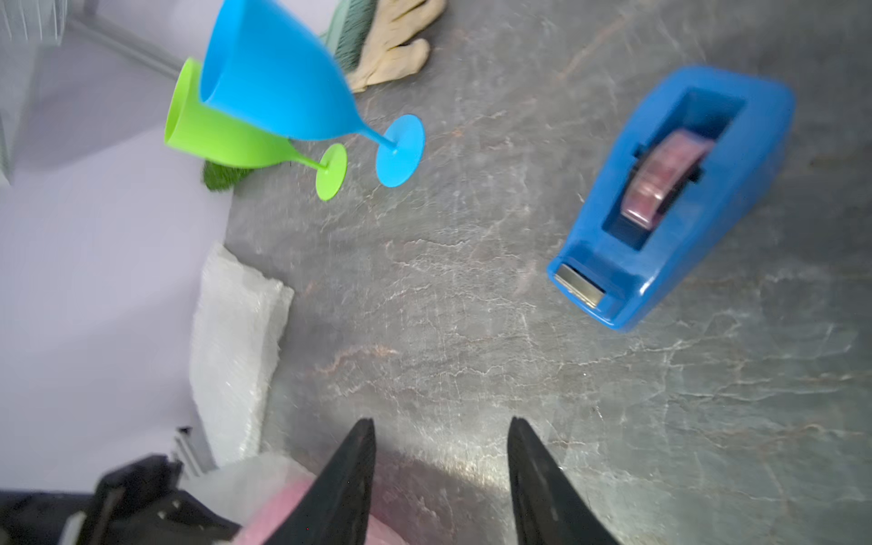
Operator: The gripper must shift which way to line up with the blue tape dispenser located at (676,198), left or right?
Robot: Looks like right.
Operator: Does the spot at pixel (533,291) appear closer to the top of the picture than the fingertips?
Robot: Yes.
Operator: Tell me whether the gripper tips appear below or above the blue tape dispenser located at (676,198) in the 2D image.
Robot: The gripper tips appear below the blue tape dispenser located at (676,198) in the 2D image.
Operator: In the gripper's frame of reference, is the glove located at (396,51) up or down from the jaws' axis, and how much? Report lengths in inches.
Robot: In the gripper's frame, the vertical correction needed to align with the glove located at (396,51) is 5.3 in up.
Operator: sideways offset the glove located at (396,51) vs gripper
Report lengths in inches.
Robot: Best guess: 2.0 in left.
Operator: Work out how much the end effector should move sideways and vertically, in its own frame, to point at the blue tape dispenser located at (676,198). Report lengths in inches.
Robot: The gripper should go 4.1 in right and 2.0 in up.
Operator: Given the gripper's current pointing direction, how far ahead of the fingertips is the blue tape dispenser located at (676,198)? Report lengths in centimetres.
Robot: About 7.2 cm.
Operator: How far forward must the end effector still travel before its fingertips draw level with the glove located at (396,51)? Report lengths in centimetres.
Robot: Around 34.8 cm to go.
